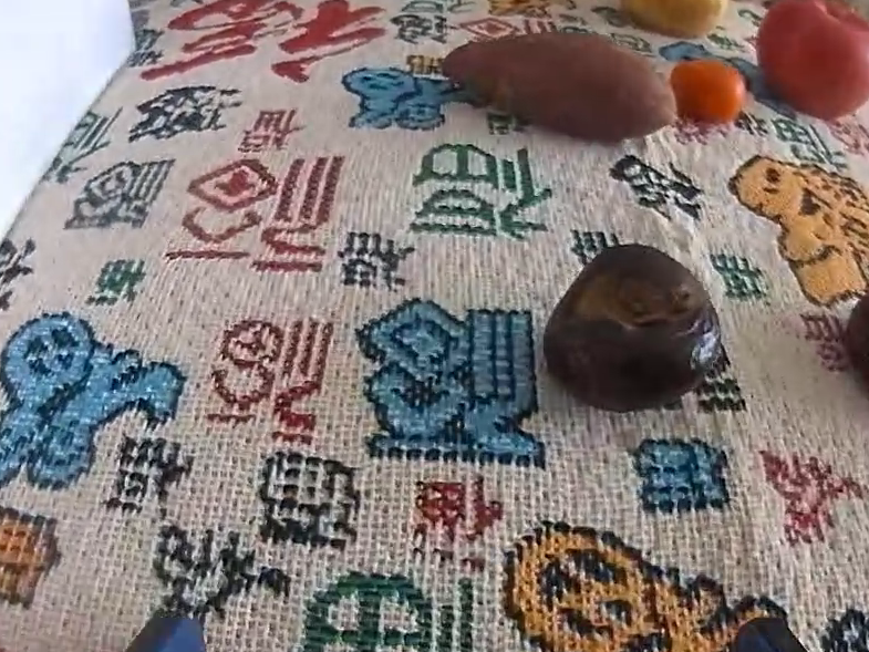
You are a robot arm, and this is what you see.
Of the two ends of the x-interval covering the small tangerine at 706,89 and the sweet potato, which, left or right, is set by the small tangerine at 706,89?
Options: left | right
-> right
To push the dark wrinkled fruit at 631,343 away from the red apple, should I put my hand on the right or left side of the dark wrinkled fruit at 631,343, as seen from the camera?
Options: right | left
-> right
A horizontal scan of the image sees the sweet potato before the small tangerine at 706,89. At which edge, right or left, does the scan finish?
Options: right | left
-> right
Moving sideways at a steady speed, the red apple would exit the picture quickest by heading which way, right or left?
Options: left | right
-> right
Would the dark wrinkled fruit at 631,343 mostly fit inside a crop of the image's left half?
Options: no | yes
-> no
